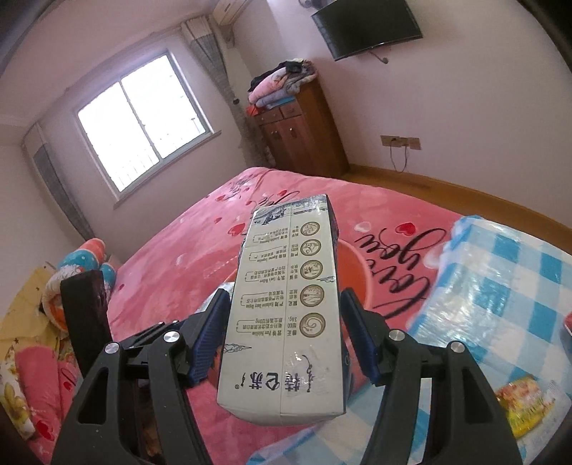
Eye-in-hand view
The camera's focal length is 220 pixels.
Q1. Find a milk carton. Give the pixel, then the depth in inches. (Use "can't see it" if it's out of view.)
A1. (286, 297), 3.9 inches

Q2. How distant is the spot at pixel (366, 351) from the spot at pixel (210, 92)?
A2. 113.3 inches

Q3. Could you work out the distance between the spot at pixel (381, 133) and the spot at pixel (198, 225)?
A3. 58.0 inches

